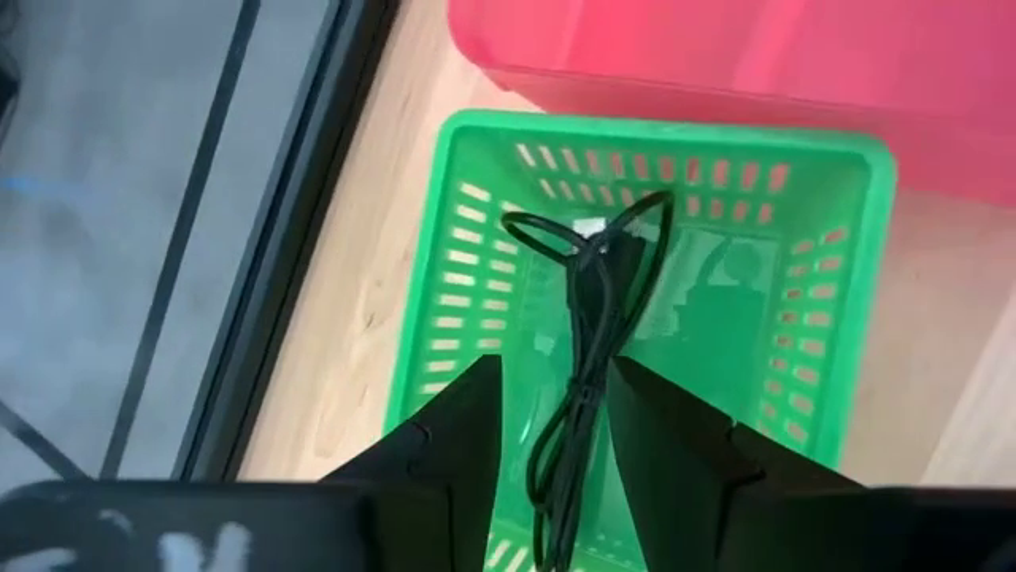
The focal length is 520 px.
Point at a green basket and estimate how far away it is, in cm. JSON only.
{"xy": [750, 332], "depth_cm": 16.8}
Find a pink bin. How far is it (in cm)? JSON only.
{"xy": [891, 69], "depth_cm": 15.7}
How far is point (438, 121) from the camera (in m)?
0.224
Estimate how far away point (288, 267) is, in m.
0.241
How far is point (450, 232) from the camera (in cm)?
16.1
